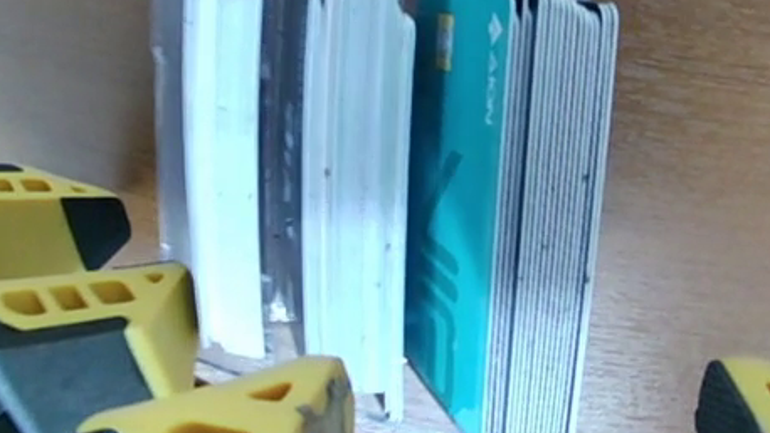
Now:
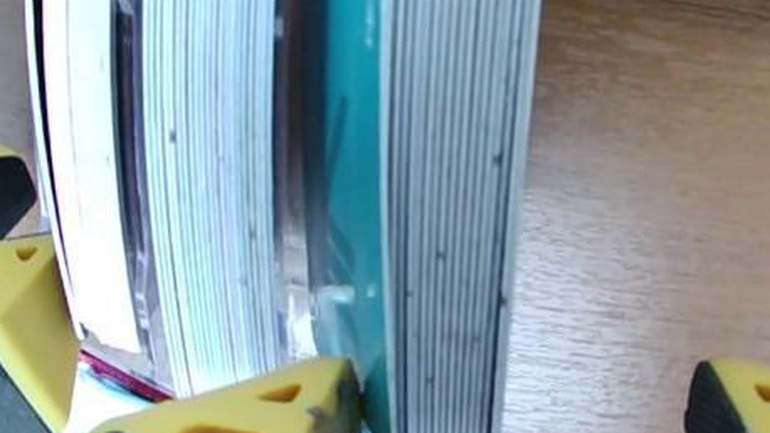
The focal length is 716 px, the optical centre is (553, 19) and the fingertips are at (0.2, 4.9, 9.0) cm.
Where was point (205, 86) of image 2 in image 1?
[356, 135]
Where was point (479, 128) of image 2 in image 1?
[572, 162]
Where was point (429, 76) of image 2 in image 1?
[538, 128]
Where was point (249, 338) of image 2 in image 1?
[380, 330]
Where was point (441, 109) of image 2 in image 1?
[547, 148]
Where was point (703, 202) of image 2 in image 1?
[714, 233]
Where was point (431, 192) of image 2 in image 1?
[539, 202]
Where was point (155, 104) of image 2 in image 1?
[313, 148]
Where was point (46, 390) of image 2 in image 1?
[171, 391]
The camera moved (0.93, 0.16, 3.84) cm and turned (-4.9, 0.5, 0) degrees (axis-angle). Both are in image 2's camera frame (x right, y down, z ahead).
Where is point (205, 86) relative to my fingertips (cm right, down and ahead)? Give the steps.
Match in image 1: (356, 135)
Lens distortion: too large to triangulate
Depth by eye ≈ 9.1 cm
Right of the camera ≈ -4.9 cm
Down from the camera ≈ 0.9 cm
From the fingertips = (right, down, depth) - fingertips = (-4.9, 0.9, 9.1) - (0.2, 4.9, 9.0) = (-5.1, -4.0, 0.1) cm
If I closed now, would that point be between the fingertips? no
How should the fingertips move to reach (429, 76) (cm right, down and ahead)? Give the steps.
Match in image 1: (538, 128)
Lens distortion: small
Corrected for the turn = (538, 128) rotated by (4.9, -0.5, 0) degrees = (532, 66)
Disparity in x = 532 - 429 = 103 px
Pixels from centre = 532 - 553 = -21 px
Depth = (focal length × move right - pixels from centre × move ahead) / disparity = (716 × 0.93 - (-21) × 3.84) / 103 = (665.88 - (-80.64)) / 103 = 746.52 / 103 = 7.2 cm
Right of the camera = (x - centre x) × depth / focal length = (429 - 553) × 7.2 / 716 = -1.2 cm
Down from the camera = (y - centre y) × depth / focal length = (76 - 19) × 7.2 / 716 = 0.6 cm
From the fingertips = (right, down, depth) - fingertips = (-1.2, 0.6, 7.2) - (0.2, 4.9, 9.0) = (-1.4, -4.3, -1.8) cm
If I closed now, would that point be between the fingertips? no
